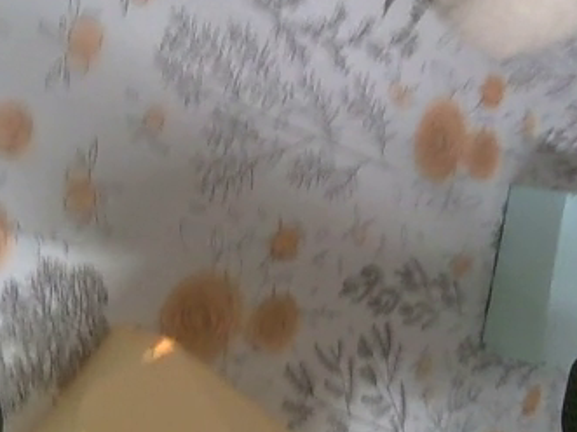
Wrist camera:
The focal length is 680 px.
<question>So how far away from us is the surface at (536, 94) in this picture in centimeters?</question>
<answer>43.9 centimetres</answer>
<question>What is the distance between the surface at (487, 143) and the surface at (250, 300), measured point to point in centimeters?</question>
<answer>18.8 centimetres</answer>
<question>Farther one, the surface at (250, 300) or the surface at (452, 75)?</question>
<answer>The surface at (452, 75)</answer>
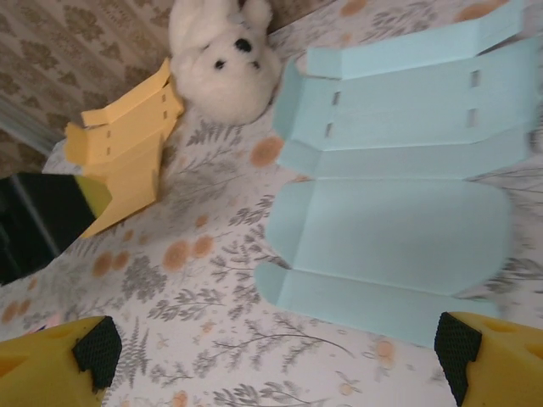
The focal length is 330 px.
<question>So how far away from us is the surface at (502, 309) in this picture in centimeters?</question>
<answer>22.7 centimetres</answer>
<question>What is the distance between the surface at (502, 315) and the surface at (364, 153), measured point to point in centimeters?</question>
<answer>19.0 centimetres</answer>
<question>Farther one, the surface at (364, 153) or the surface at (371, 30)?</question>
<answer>The surface at (371, 30)</answer>
